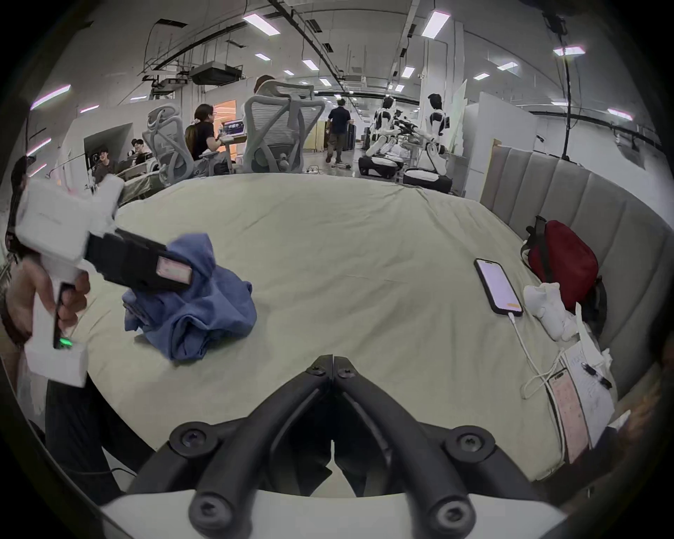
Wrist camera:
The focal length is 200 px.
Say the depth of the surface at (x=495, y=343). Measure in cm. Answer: I'd say 22.6 cm.
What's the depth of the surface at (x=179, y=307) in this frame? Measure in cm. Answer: It's 17.0 cm away.
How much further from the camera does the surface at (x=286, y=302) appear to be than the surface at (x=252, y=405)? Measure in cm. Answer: Something like 11.9 cm.
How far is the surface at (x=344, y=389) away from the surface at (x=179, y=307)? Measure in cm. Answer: Somewhere around 20.0 cm.
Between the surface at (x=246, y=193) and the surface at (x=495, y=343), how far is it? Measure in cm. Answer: I'd say 84.7 cm.
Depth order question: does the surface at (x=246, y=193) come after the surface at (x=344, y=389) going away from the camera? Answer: yes
